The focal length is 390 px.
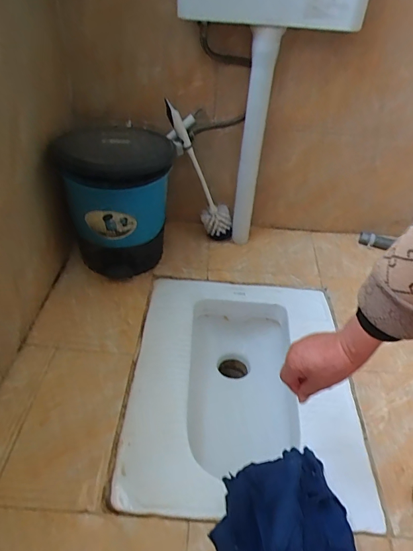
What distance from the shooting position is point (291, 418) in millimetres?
1011

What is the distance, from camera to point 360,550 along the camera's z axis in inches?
22.39

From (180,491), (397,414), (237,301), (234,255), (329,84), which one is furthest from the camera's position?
(234,255)

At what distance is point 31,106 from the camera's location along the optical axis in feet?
2.788

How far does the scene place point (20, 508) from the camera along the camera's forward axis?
58.4cm

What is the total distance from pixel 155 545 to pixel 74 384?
31.6cm

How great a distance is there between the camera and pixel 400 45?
787 mm

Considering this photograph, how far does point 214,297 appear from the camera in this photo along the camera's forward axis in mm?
983

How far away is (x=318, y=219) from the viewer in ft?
3.681

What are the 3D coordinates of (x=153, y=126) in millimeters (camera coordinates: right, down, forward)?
(-132, -371, 974)

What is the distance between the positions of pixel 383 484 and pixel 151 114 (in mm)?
888

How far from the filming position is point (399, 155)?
972 millimetres

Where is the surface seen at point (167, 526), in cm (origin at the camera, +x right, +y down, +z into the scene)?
(-5.7, 37.3, 58.2)

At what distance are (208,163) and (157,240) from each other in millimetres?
262

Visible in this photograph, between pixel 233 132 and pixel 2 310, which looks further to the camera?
pixel 233 132

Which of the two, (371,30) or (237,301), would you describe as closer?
(371,30)

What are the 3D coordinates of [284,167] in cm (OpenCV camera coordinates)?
(19.8, -27.4, 100.0)

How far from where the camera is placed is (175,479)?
63.9cm

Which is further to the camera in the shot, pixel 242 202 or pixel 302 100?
pixel 242 202

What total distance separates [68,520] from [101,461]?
3.83 inches

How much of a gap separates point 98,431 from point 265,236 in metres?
0.691

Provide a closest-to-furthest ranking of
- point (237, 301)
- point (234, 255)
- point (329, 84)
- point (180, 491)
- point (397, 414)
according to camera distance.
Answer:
point (180, 491) < point (397, 414) < point (329, 84) < point (237, 301) < point (234, 255)

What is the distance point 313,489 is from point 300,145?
0.735m
